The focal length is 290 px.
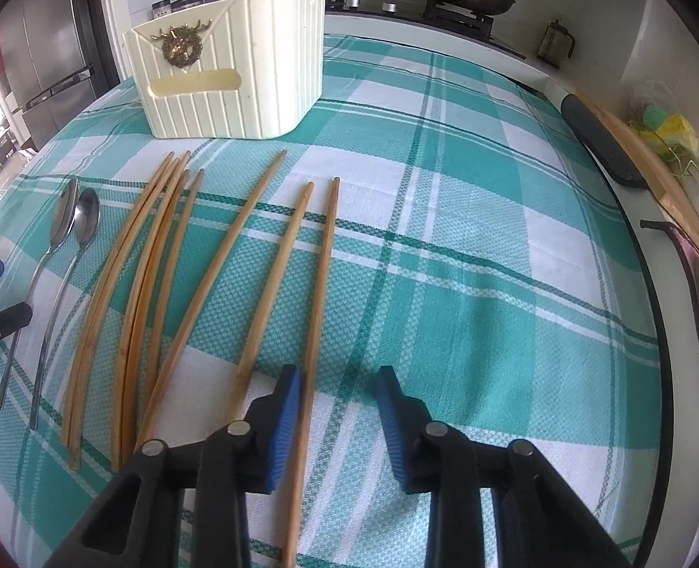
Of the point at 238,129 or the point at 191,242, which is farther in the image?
the point at 238,129

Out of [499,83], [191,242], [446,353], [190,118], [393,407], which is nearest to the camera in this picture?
[393,407]

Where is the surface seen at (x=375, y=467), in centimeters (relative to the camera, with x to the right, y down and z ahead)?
(1.1, 7.6, 10.4)

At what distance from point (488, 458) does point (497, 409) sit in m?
0.061

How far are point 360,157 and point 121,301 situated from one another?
19.0cm

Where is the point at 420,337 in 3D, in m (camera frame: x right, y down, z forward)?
(0.034, 0.025, 0.137)

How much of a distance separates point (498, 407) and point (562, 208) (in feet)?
0.648

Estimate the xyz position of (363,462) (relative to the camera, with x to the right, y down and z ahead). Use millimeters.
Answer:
(6, 74, 105)

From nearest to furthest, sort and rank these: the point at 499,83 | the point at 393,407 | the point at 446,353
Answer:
1. the point at 393,407
2. the point at 446,353
3. the point at 499,83

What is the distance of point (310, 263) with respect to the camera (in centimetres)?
15.3

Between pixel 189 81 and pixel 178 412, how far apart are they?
231 millimetres

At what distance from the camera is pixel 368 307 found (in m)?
0.143

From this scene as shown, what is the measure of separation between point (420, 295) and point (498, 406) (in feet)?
0.231

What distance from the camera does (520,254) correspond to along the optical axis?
0.563 feet

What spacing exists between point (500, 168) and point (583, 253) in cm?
10.3

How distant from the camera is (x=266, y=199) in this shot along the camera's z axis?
17.5cm

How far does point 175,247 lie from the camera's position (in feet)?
0.485

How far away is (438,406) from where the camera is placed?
11.9 centimetres

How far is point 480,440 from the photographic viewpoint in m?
0.111

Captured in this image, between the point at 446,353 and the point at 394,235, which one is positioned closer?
the point at 446,353

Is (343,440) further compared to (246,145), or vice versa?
(246,145)

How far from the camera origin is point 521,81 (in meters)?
0.411

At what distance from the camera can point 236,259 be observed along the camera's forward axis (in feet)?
0.494
